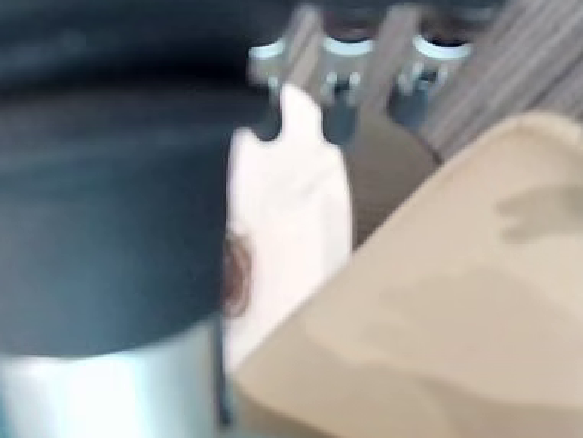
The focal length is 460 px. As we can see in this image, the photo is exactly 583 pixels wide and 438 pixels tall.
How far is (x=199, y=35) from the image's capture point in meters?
0.052

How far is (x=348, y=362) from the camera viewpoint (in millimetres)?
259

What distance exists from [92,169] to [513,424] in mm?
202

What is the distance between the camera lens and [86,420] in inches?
2.64

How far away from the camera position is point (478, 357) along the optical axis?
0.204 metres

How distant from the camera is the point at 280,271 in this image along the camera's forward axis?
71.4 cm

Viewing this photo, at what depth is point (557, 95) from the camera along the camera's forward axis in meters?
0.682

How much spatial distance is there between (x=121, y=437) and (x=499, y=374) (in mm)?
174

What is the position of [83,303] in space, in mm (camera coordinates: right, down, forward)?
(-28, 11, 60)

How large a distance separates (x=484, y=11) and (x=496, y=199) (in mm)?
134

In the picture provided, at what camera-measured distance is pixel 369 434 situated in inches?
9.44

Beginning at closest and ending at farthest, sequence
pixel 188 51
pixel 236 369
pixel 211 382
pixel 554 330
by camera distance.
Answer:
1. pixel 188 51
2. pixel 211 382
3. pixel 554 330
4. pixel 236 369

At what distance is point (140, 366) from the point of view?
6.6 centimetres

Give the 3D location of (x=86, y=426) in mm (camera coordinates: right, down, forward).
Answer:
(-31, 31, 68)

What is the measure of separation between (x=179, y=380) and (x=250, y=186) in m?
0.759

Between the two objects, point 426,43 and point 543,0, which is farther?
point 543,0

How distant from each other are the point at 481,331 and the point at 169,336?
0.173 meters

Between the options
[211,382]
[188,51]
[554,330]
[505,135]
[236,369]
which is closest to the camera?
[188,51]

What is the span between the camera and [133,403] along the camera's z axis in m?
0.067

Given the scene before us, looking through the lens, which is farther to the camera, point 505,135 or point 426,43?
point 505,135

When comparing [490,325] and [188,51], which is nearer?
[188,51]

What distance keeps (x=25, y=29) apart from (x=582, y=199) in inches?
8.01

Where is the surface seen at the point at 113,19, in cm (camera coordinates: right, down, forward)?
(-1.8, -2.0, 4.6)
